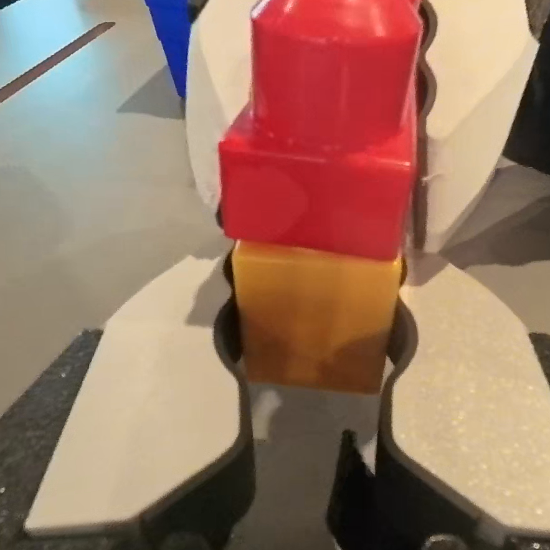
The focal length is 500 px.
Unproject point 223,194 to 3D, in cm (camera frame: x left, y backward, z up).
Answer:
(0.8, -8.6, 1.4)

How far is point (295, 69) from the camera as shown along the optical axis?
7.3cm

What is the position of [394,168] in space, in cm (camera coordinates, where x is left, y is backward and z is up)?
(-1.9, -7.8, 1.7)

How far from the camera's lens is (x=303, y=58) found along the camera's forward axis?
71mm

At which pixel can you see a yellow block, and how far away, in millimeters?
(314, 325), 100 millimeters

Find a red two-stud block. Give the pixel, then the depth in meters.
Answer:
(317, 189), 0.082 meters

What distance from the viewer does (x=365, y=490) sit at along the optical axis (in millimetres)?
191

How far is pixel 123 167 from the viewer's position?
1.230ft

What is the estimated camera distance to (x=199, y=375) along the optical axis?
0.279 ft

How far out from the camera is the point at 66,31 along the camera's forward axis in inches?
23.55

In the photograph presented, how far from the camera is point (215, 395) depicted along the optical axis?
81mm

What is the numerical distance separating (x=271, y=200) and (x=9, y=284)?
256mm

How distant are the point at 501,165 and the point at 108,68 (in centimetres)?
38.4

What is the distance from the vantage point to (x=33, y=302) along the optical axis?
0.280 metres
